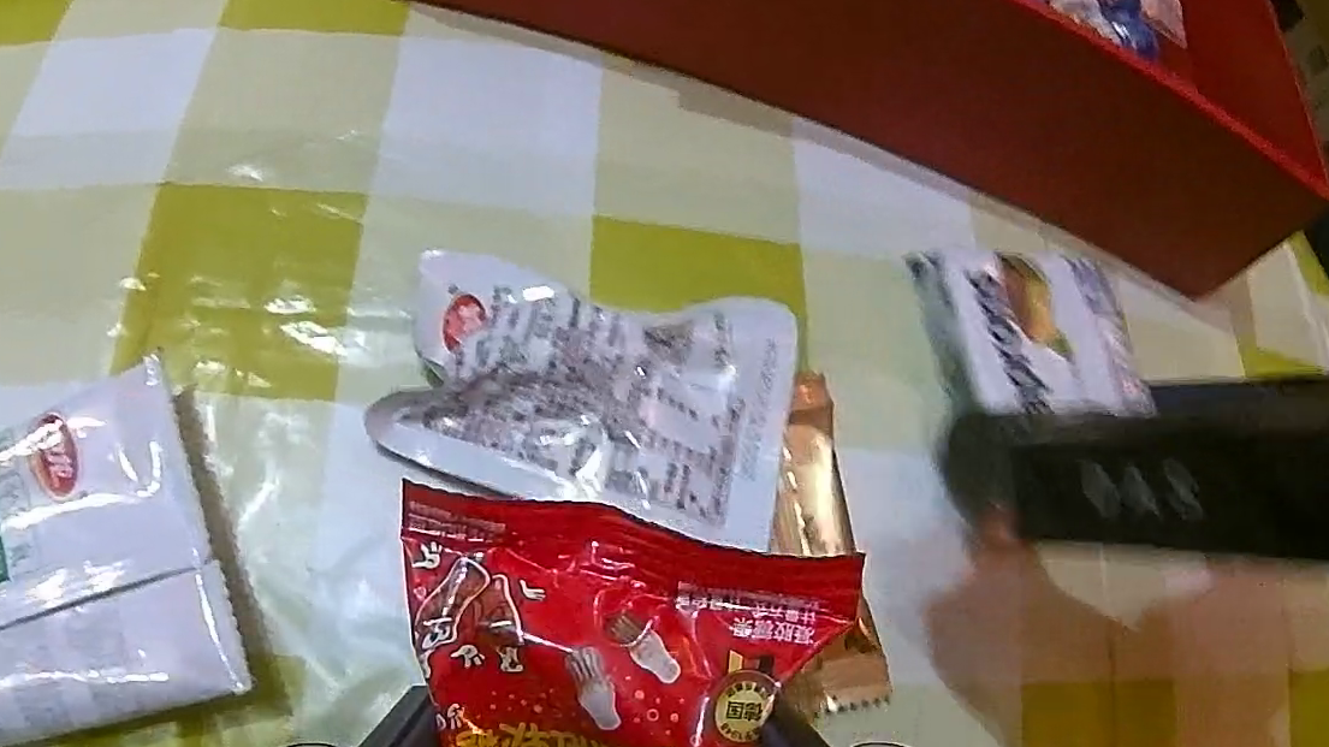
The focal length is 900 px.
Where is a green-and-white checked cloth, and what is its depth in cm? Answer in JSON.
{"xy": [123, 113], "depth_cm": 20.0}
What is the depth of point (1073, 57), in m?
0.180
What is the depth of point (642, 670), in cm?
13.8
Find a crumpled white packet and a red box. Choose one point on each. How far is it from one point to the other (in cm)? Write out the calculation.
Crumpled white packet: pixel (604, 402), depth ~ 18.5 cm
Red box: pixel (844, 17), depth ~ 19.5 cm
Gap across the image ~ 11.7 cm
Depth gap = 19.5 - 18.5 = 1.0 cm
Straight-line distance = sqrt(gap across the image**2 + depth gap**2) = sqrt(11.7**2 + 1.0**2) = 11.7 cm
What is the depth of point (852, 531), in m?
0.203
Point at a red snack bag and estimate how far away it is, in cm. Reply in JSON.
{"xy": [604, 656], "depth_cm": 13.9}
